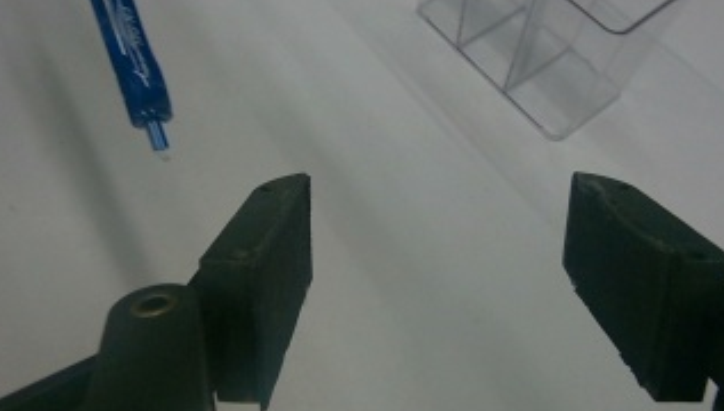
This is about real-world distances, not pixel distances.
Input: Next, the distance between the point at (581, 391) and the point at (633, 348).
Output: 16.3 centimeters
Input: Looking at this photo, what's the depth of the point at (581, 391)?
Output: 21.8 centimeters
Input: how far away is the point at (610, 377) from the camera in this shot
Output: 21.9 centimeters
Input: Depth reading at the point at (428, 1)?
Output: 29.2 centimeters
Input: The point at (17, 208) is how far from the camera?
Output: 26.9 centimeters
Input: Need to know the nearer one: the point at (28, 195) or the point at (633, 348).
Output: the point at (633, 348)
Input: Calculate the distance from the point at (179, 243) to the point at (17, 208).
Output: 9.0 centimeters
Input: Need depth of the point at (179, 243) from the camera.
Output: 25.7 centimeters
